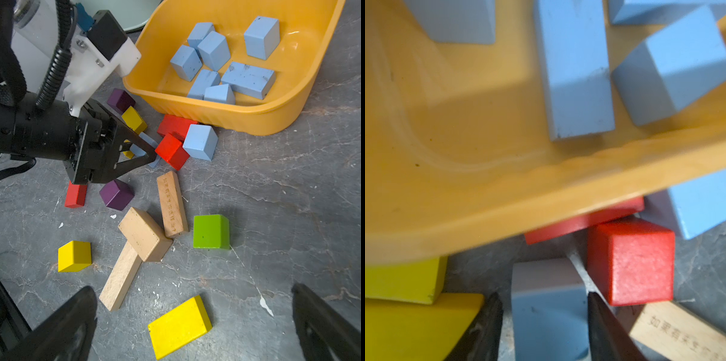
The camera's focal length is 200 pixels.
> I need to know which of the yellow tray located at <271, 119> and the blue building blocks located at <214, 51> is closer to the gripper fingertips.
The yellow tray
